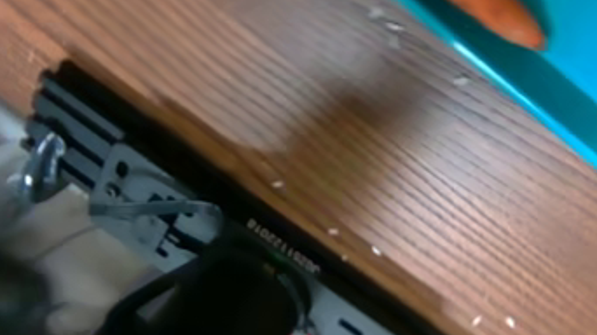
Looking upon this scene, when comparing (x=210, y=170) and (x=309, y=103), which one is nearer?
(x=309, y=103)

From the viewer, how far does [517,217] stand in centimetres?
25.6

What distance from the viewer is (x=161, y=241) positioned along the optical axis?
33.3cm

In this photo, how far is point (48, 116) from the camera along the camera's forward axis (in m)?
0.325

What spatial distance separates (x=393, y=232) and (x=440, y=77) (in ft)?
0.303

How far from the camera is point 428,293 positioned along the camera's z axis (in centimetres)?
30.4

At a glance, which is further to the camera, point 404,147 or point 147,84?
point 147,84

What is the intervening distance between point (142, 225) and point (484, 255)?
7.39 inches

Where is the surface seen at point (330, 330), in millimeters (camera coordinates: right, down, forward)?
(19, 91, 316)

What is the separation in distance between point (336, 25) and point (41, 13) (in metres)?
0.161

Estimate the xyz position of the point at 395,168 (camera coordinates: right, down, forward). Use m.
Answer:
(0.047, 0.000, 0.271)

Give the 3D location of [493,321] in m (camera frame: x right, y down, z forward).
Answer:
(0.106, 0.085, 0.296)

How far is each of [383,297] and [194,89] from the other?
0.151m

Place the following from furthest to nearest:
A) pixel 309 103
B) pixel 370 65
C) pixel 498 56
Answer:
pixel 309 103 → pixel 370 65 → pixel 498 56

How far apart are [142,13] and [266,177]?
99 millimetres

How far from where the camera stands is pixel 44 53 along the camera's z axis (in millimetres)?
328

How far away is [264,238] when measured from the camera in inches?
11.95

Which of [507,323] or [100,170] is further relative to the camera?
[100,170]

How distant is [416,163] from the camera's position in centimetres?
26.5

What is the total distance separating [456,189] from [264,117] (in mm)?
101

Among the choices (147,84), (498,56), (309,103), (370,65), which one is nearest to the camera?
(498,56)

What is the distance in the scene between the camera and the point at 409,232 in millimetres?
288

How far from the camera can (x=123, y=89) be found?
0.318 meters
